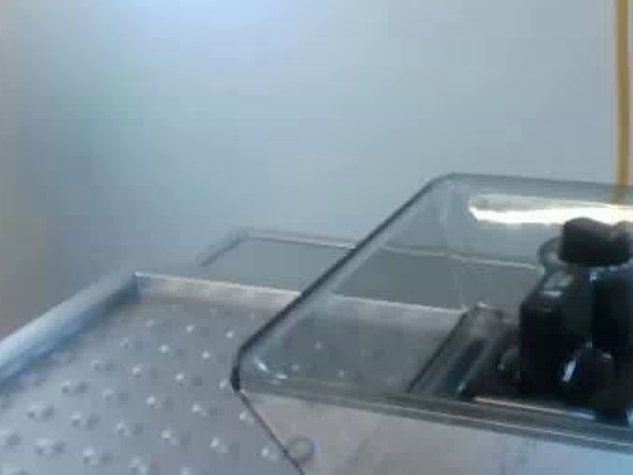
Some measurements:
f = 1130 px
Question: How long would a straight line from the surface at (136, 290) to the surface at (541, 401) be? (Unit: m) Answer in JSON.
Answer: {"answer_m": 0.229}

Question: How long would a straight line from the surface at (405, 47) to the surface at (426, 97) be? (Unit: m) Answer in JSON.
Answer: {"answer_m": 0.054}

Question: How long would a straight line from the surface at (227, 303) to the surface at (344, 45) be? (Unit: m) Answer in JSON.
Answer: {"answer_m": 0.741}

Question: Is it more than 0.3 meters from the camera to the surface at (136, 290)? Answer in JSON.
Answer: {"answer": true}

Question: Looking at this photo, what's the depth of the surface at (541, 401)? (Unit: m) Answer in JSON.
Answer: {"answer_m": 0.301}

